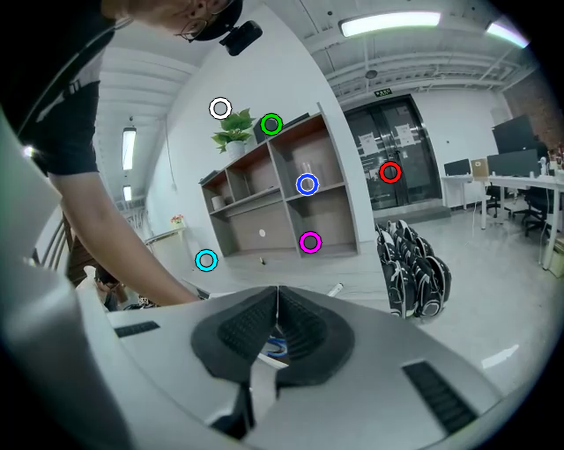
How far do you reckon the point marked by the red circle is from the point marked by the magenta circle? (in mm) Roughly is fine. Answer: 3018
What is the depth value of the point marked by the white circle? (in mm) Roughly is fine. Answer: 770
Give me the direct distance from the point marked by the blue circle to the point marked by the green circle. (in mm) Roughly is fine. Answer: 337
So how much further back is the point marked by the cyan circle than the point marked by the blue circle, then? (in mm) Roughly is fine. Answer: 883
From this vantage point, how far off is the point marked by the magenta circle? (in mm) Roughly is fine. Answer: 692
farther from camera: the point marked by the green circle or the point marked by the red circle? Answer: point marked by the red circle
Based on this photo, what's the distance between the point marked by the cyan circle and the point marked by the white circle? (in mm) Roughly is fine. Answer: 1549
